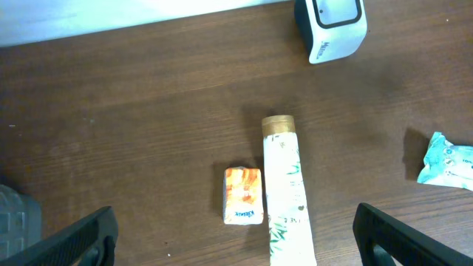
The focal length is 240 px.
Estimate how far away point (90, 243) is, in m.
0.08
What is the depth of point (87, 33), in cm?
43.2
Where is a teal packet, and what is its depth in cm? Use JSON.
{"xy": [447, 171], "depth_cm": 34.7}
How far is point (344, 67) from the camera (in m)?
0.42
